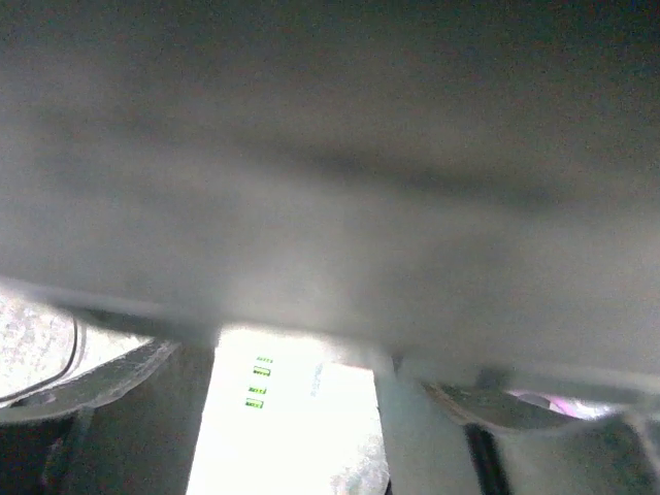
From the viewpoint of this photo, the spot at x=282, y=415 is 33.6 cm away.
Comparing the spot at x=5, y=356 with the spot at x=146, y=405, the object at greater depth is the spot at x=5, y=356.
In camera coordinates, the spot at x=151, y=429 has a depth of 9.2 cm.
